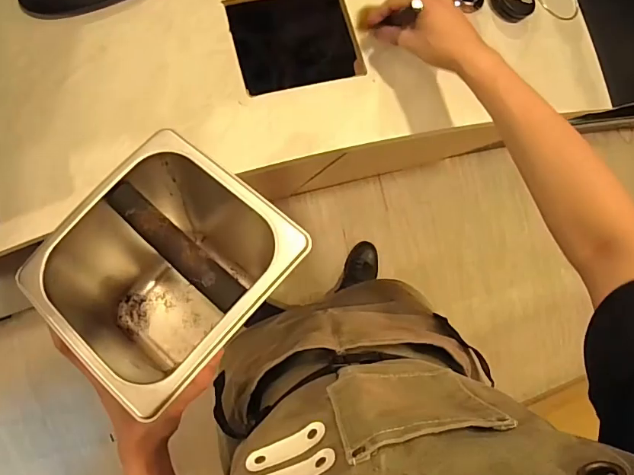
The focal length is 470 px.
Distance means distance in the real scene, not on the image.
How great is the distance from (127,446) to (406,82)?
0.518 meters

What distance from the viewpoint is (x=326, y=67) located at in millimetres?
905

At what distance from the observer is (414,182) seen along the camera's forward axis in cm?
149.5

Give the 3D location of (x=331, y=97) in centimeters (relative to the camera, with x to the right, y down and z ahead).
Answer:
(1.8, -17.2, 55.4)

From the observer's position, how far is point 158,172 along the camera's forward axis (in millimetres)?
376

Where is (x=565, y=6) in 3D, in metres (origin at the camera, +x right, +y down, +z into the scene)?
(0.405, -0.396, 0.629)

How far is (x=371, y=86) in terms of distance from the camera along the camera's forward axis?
0.562 meters

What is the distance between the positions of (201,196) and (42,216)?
20.9 centimetres

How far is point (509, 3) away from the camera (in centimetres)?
57.2

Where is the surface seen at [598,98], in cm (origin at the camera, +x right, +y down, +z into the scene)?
(44.9, -23.8, 63.7)

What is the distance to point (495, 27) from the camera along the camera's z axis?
59.7 cm

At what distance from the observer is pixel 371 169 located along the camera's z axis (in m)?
1.495

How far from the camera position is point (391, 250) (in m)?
1.501

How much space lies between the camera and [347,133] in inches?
21.82
